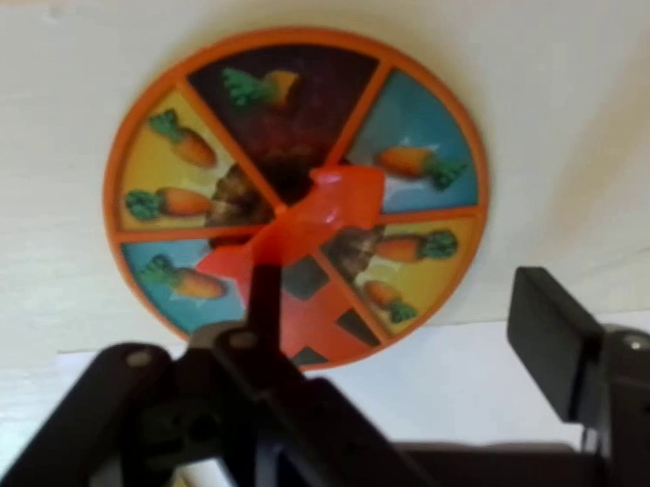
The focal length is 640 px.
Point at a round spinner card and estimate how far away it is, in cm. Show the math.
Pixel: (293, 108)
Opposite edges: (114, 146), (479, 239)
Apparent span = sqrt((479 - 114)^2 + (239 - 146)^2) = 377 px
Actual span: about 9.5 cm
Depth = focal length * actual span / apparent span = 640 * 9.5 / 377 = 16.1 cm
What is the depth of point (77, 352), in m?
0.187
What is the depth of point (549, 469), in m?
0.092
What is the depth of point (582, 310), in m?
0.138
